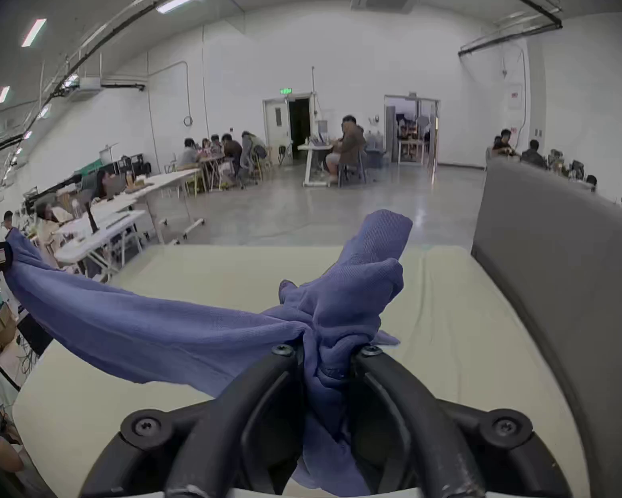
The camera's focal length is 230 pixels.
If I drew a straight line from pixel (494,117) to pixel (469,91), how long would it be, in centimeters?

121.9

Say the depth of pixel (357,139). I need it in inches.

137.7

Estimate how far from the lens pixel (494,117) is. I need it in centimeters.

477.2

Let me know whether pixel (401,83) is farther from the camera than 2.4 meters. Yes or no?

yes

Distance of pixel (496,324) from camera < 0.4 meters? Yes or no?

no

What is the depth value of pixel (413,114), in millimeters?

5490

